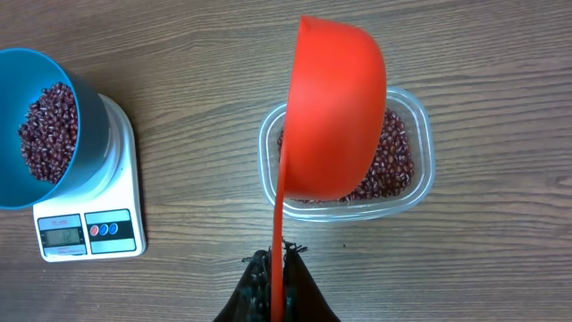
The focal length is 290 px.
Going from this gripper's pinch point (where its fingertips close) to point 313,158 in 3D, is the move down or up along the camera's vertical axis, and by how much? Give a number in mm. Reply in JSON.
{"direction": "up", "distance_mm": 35}

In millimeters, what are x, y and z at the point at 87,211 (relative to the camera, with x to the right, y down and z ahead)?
(-252, 67, 369)

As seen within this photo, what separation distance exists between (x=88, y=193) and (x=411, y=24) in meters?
0.432

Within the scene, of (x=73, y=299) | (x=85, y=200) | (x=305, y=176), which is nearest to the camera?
(x=305, y=176)

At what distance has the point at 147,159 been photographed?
1.251 ft

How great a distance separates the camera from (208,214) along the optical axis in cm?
36.3

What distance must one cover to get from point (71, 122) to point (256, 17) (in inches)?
10.04

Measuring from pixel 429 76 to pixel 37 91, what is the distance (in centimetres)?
46.8

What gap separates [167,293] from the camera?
369 mm

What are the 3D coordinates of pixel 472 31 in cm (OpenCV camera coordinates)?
(20.7, -14.0, 31.5)

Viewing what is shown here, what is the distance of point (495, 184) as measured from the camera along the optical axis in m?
0.306

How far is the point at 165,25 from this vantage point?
38.4 cm

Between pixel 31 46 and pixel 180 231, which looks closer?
pixel 180 231

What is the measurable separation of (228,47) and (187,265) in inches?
11.02

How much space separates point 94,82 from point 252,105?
23.4 cm

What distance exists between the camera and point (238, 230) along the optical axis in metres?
0.355

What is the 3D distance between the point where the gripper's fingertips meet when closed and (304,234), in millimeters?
253

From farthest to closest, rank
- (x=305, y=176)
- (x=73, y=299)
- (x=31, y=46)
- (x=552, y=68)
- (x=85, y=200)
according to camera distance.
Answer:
(x=31, y=46) → (x=73, y=299) → (x=85, y=200) → (x=552, y=68) → (x=305, y=176)

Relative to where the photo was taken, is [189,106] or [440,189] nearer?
[440,189]

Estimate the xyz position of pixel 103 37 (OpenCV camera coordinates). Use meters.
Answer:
(-0.252, -0.171, 0.401)

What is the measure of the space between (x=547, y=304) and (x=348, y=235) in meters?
0.207

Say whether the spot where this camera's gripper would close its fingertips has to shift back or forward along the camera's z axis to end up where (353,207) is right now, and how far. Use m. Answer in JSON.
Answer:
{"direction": "forward", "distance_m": 0.172}

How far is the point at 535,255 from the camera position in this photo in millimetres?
297

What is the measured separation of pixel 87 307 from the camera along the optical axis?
1.280 feet

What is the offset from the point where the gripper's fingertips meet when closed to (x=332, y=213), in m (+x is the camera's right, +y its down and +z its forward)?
(0.045, 0.014, 0.172)

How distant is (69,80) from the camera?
0.281 metres
